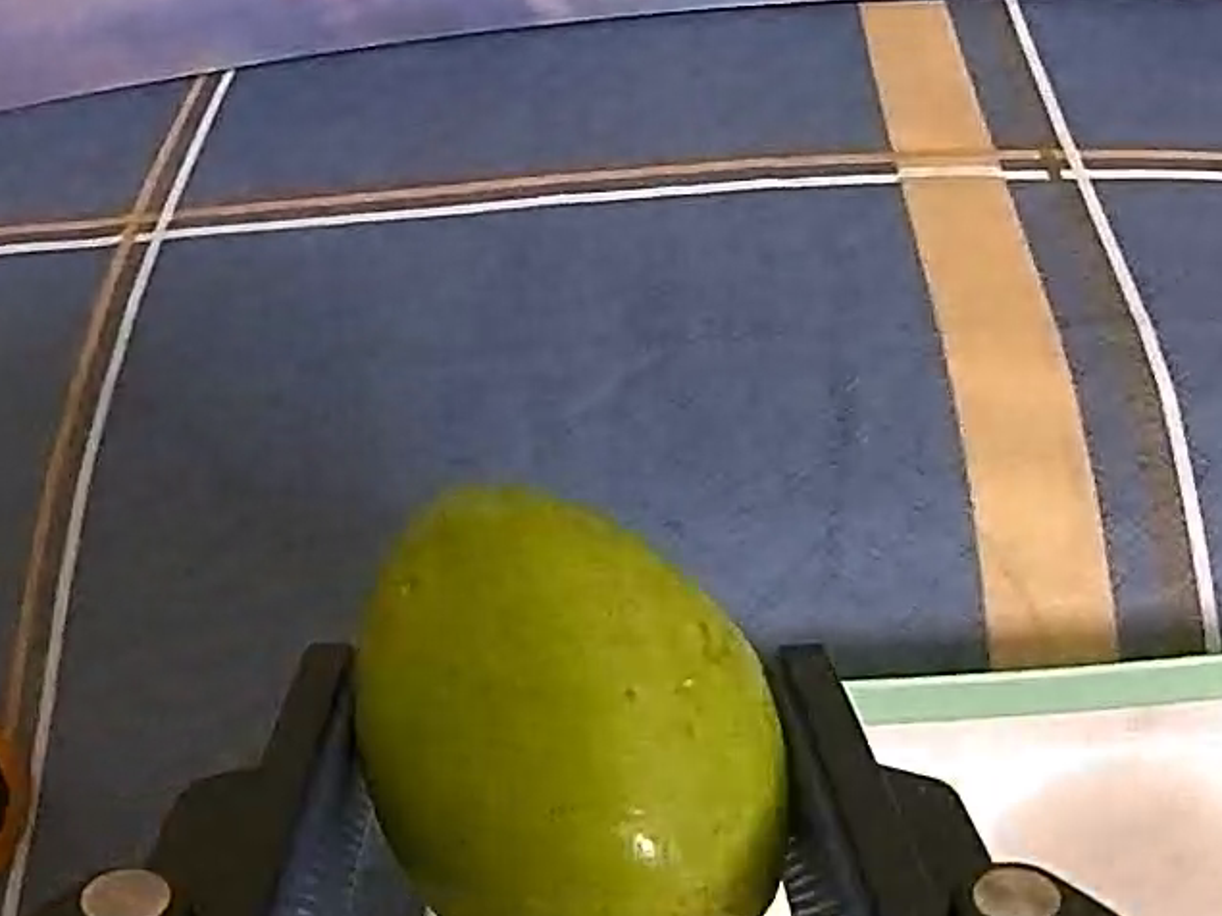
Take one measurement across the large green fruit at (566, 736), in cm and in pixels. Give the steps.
Actual size ≈ 3.9 cm
Edges: (356, 736), (780, 736)
Size in the image = 780 - 356 = 424 px
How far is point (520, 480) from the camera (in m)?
0.241
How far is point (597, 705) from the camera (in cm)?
9.5
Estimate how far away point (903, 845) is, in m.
0.083
